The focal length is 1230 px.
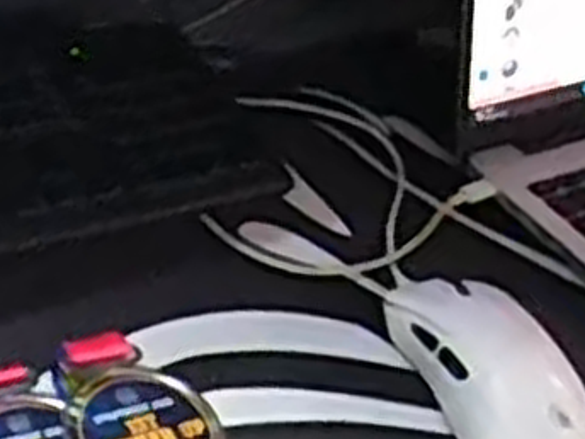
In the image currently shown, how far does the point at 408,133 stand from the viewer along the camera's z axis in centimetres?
71.1

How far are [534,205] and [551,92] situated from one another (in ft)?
0.254

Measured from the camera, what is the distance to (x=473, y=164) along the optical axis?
0.660m

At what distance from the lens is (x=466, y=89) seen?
0.661 meters

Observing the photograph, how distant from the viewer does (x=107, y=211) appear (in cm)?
58.1

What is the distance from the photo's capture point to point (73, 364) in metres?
0.494

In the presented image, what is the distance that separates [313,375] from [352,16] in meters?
0.321

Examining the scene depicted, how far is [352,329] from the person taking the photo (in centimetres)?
56.9

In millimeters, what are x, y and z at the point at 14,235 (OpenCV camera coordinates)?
(-126, 8, 551)

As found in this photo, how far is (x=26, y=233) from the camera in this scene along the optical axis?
55.5 cm

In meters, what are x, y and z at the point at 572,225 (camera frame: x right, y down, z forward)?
(0.136, 0.002, 0.631)

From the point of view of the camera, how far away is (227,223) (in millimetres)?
610

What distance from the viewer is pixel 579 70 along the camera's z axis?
0.698 metres

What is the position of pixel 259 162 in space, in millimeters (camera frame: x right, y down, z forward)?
(-18, -30, 639)
